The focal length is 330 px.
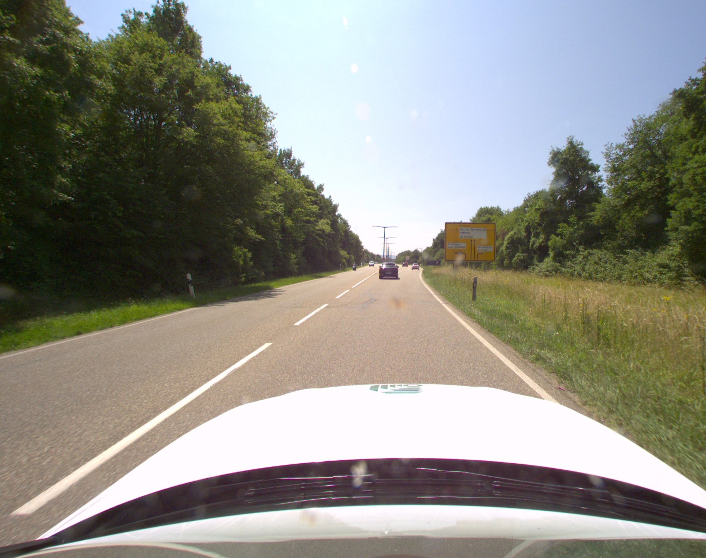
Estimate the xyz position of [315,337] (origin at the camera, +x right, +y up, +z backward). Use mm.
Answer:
(-709, -1163, -6800)

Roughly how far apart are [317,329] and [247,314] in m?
3.49

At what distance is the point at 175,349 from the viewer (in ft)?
21.1

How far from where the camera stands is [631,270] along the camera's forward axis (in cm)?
2182

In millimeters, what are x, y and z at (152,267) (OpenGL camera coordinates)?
(-8903, 554, -15956)

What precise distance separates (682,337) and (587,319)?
4.43ft

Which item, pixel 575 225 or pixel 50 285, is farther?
pixel 575 225

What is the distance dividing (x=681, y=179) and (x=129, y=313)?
26.9 meters

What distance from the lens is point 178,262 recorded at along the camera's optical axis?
1807 cm

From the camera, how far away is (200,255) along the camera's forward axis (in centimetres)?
2262

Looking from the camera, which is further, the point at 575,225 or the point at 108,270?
the point at 575,225

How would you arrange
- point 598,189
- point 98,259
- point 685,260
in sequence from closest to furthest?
point 98,259 → point 685,260 → point 598,189

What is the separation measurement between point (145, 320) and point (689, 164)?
23.4 metres

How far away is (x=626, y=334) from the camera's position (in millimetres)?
5446

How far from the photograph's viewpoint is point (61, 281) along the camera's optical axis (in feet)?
42.0

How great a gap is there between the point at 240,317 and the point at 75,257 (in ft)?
28.6

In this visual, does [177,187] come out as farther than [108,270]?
Yes

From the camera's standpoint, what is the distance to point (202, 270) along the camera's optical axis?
2473cm

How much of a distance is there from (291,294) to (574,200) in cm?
3450

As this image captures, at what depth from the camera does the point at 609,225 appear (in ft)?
83.5

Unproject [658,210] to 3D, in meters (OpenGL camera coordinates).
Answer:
(23.28, 5.12, -21.84)

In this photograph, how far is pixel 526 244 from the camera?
40200 millimetres

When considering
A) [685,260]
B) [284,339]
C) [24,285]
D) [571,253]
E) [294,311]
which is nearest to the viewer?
[284,339]
